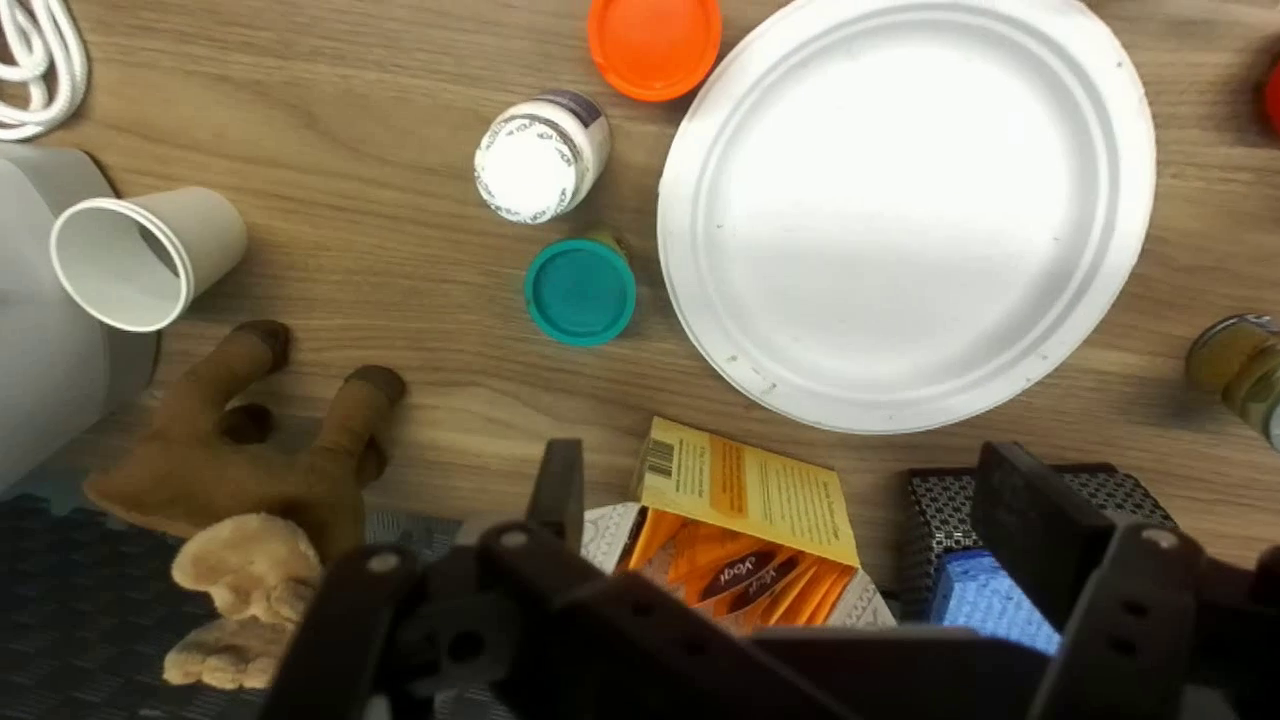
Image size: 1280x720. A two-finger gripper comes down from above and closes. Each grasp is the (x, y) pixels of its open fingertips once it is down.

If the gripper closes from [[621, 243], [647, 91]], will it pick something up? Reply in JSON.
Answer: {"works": false, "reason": "misses"}

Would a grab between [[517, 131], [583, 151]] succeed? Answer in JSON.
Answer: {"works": false, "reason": "too_narrow"}

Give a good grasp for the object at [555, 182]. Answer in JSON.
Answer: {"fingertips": [[492, 84], [596, 217]]}

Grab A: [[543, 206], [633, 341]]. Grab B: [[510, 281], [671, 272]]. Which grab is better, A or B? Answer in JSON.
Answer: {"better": "B", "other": "blocked"}

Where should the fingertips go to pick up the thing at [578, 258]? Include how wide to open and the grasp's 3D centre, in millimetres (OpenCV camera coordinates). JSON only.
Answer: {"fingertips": [[517, 270], [662, 284]], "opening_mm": 71, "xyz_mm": [-27, -42, 356]}

